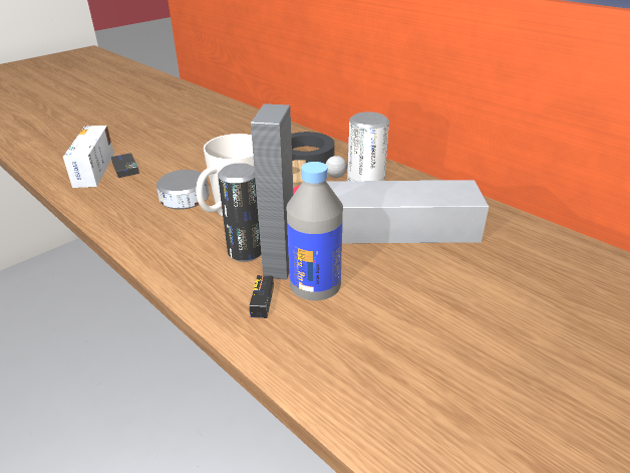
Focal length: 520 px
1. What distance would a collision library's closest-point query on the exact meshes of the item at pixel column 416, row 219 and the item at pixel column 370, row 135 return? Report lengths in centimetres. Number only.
7.6
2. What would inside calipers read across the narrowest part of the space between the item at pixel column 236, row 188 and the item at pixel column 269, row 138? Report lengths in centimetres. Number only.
1.3
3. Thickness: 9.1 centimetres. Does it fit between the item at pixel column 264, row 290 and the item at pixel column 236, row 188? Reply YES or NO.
NO
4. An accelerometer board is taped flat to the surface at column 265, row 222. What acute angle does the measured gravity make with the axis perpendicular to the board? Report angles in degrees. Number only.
90
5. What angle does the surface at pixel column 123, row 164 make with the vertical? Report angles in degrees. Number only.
89
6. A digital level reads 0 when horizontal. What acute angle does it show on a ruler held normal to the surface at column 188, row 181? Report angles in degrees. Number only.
90
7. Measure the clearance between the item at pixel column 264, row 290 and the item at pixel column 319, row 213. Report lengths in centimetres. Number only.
2.2
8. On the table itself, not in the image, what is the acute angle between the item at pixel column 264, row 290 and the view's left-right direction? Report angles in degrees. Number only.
86
